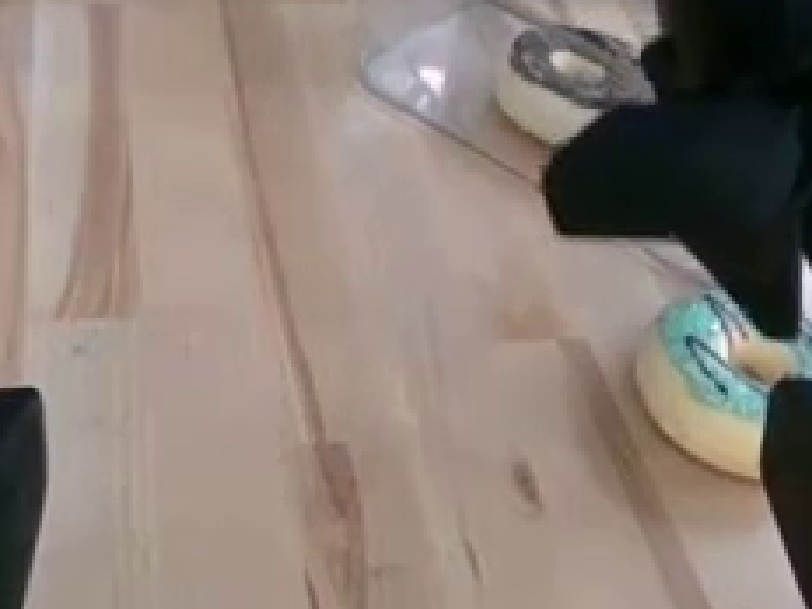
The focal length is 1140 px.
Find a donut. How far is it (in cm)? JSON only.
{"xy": [568, 71], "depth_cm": 53.0}
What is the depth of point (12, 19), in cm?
58.0
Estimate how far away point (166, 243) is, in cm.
47.0
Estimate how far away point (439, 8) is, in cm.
53.4
